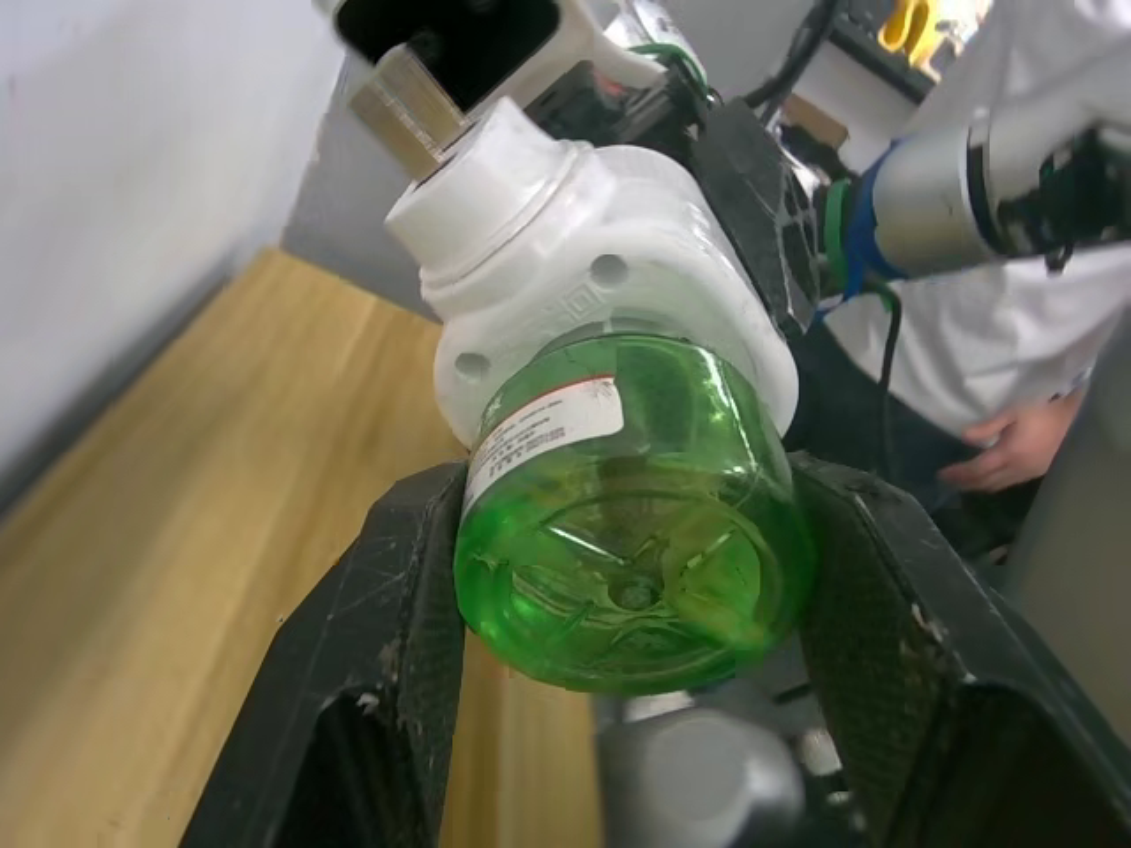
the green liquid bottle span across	1.5 inches.
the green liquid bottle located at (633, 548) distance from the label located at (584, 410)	0.7 inches.
